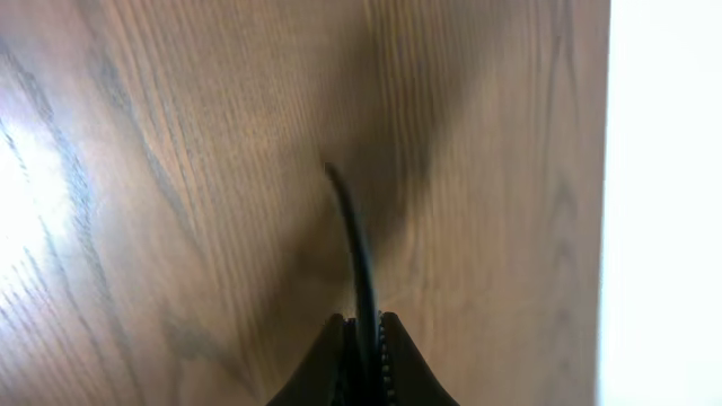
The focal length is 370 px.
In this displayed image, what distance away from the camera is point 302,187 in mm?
314

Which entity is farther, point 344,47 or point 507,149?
point 507,149

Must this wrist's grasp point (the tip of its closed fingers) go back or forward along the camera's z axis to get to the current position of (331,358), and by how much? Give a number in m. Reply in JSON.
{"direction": "back", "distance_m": 0.024}

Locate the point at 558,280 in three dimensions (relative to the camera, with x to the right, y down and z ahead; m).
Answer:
(0.282, 0.110, 0.527)

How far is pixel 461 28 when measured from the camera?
1.171 ft

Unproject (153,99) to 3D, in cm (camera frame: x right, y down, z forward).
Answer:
(-14.4, -7.1, 24.9)

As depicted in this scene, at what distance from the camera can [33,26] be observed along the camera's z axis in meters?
0.214

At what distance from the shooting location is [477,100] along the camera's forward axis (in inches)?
15.18

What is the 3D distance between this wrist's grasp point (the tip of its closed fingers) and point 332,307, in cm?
26.8

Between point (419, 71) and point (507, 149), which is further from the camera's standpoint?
point (507, 149)

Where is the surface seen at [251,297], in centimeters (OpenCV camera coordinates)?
(-9.6, 8.0, 31.2)

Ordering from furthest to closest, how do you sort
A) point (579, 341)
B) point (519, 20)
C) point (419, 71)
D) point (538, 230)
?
point (579, 341) > point (538, 230) > point (519, 20) > point (419, 71)

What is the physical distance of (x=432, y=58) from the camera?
348 mm

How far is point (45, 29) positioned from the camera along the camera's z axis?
0.710 feet

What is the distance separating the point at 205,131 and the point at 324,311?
0.633 feet

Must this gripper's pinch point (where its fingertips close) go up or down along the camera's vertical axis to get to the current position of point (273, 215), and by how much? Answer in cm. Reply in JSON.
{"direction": "up", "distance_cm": 2.4}

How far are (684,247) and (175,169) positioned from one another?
59.6 cm

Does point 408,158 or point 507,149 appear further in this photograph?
point 507,149

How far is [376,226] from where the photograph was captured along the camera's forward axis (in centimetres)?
35.8

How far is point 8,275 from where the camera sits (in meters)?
0.232

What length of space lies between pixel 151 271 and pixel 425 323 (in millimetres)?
285

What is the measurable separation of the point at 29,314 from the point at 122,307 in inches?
2.04

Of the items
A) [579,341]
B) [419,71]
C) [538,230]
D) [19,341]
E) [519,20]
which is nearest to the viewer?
[19,341]

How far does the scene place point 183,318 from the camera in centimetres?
29.0

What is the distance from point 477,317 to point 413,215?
17.9 cm

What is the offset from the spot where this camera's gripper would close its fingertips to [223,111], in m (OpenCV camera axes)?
(-0.103, -0.103, 0.176)

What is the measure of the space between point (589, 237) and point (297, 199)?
1.494 ft
